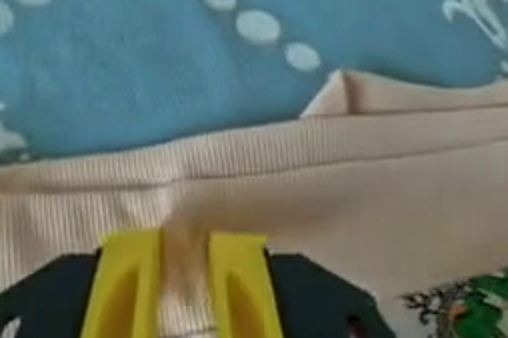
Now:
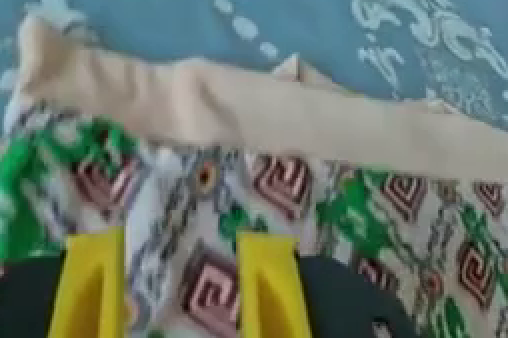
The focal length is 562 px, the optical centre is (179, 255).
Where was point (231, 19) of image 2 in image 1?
[233, 18]
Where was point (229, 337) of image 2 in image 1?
out of view
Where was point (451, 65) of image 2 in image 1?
out of view
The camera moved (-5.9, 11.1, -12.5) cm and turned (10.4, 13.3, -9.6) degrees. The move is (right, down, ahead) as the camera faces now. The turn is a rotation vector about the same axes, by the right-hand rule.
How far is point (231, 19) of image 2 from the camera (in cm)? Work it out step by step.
In image 1: (233, 18)
Lens distortion: too large to triangulate
Depth by eye ≈ 39.7 cm
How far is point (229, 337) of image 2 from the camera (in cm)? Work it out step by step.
In image 1: out of view, so can't triangulate
Depth by eye ≈ 28.8 cm
